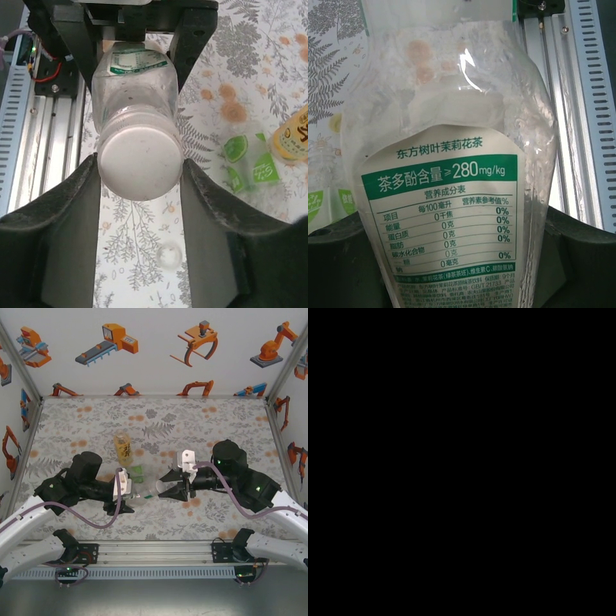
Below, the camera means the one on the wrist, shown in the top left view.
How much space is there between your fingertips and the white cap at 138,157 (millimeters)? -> Around 15 mm.
